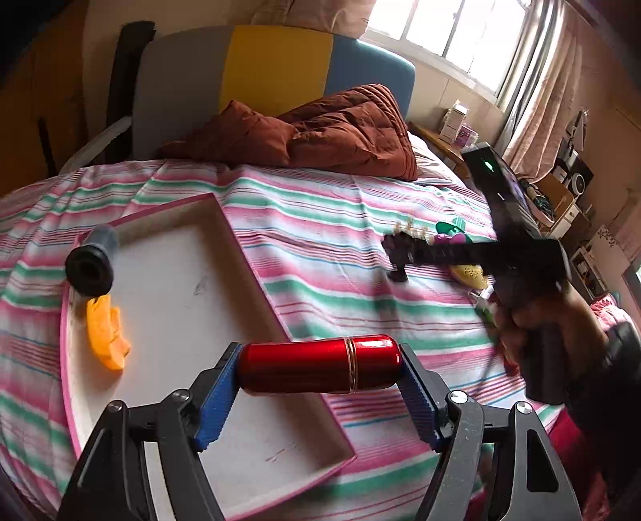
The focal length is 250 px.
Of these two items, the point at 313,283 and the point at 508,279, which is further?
the point at 313,283

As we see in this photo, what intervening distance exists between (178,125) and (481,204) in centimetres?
107.5

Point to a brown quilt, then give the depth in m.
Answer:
[320, 132], 0.404 m

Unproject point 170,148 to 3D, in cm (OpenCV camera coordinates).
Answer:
(-27.7, -24.8, 35.2)

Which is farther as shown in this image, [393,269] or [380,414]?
[393,269]

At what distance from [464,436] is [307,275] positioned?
0.219 metres

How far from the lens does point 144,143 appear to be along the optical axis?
69.1 centimetres

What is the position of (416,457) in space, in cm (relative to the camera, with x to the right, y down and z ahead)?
(8.2, 14.8, 15.5)

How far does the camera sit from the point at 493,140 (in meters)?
1.209

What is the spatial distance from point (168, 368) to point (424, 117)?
154.1cm

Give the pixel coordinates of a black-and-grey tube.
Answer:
(89, 266)

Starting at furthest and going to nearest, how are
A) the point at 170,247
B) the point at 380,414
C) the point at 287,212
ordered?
the point at 287,212, the point at 170,247, the point at 380,414

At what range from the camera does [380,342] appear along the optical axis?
10.3cm

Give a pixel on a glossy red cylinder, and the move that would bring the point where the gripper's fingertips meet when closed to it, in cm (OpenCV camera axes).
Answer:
(304, 367), offset (-0.5, 0.0, -3.5)

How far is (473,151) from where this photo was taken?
15.2cm

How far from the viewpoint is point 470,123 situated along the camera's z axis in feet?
3.669

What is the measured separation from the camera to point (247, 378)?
0.094m

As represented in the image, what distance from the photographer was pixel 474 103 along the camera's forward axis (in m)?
1.014

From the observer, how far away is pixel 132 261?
8.36 inches

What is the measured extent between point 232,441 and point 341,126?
0.525 metres
